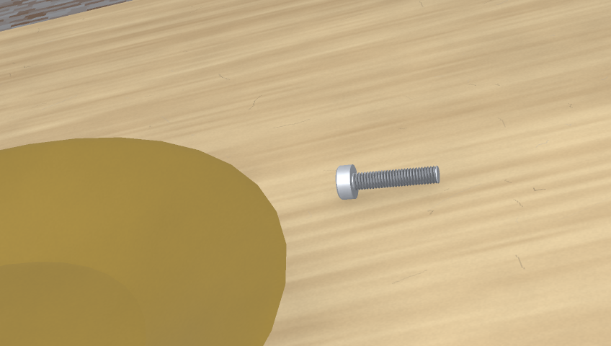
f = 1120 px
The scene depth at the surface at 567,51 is 356 mm.
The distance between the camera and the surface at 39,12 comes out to 2453 mm.
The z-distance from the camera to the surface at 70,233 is 312 mm.
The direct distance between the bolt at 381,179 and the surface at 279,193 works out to 34 mm.
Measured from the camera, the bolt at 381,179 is 303 mm away.
